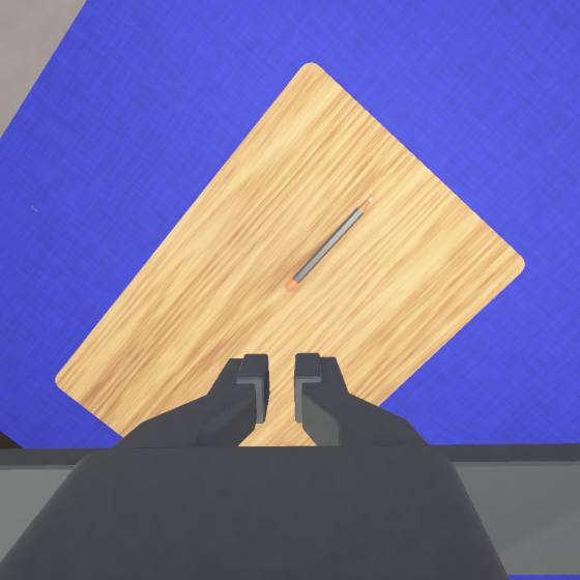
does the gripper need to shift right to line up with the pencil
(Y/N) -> Y.
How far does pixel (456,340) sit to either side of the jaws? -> Right by 14.1 centimeters.
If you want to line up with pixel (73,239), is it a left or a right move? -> Left.
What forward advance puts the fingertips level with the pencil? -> ~27.1 centimeters.
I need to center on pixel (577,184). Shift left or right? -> Right.
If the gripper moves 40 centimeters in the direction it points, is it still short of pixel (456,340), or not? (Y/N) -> N.
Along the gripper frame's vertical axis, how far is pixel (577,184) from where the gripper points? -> Up by 4.5 centimeters.
